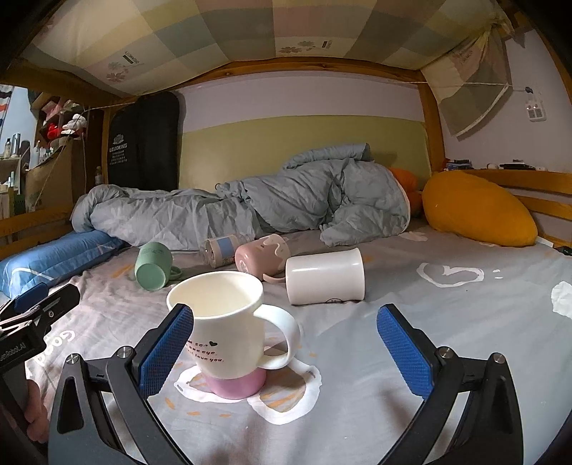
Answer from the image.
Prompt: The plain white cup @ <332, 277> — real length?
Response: 4.3 inches

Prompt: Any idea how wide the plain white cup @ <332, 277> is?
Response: 2.8 inches

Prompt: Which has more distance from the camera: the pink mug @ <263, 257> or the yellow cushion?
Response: The yellow cushion

